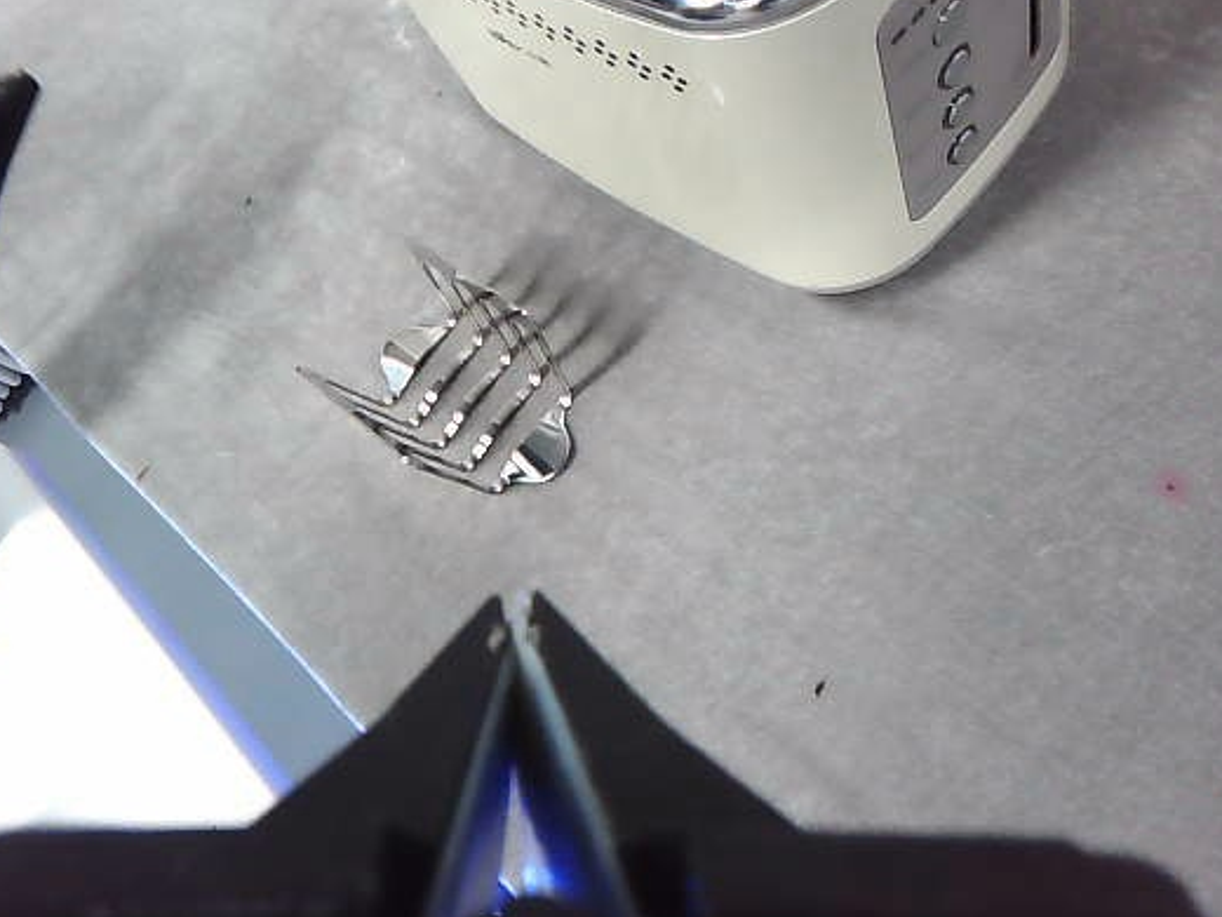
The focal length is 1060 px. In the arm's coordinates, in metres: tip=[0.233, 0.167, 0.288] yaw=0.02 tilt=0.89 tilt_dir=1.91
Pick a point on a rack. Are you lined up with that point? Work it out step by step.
Rack: pixel (459, 400)
Going straight down, the gripper lands at: (809, 851)
Error right in the picture: about -0.133 m
Error up in the picture: about 0.192 m
Picture right, in the arm's axes = (cos(yaw), sin(yaw)) = (cos(0.02), sin(0.02)) = (1.000, 0.020)
Picture up, in the arm's axes = (-sin(yaw), cos(yaw)) = (-0.020, 1.000)
Move = error right * picture right + error up * picture up = -0.133 * (1.000, 0.020) + 0.192 * (-0.020, 1.000) = (-0.137, 0.189) m
Goal = tip + move = (0.233, 0.167) + (-0.137, 0.189) = (0.096, 0.356) m
Length of the move = sqrt((-0.137)^2 + 0.189^2) = 0.233 m
Lined up (within 0.02 m)? 0.233 >= 0.02, so no
